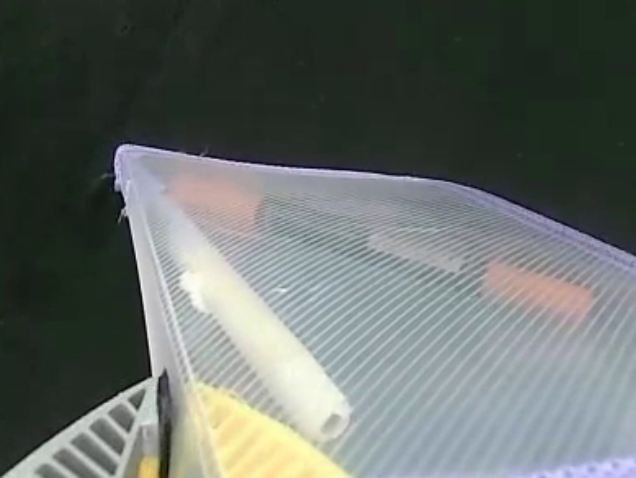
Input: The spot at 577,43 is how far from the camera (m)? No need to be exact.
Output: about 0.31 m
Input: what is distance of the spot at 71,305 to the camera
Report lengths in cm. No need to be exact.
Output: about 25 cm
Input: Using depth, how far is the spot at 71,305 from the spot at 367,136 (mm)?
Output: about 126 mm
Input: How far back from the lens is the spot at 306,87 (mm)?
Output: about 278 mm
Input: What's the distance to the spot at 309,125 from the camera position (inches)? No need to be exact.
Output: about 11 in
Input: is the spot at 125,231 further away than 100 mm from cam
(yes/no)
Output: yes
